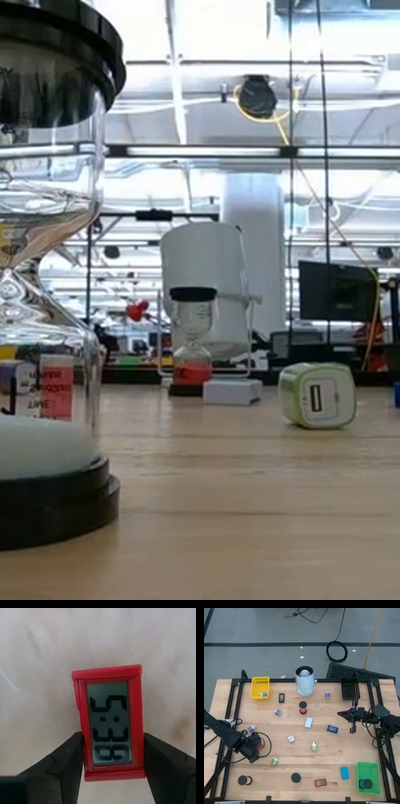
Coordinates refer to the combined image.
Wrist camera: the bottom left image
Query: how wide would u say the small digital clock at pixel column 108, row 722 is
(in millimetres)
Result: About 32 millimeters
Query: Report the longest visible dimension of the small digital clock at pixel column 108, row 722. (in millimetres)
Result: About 59 millimeters
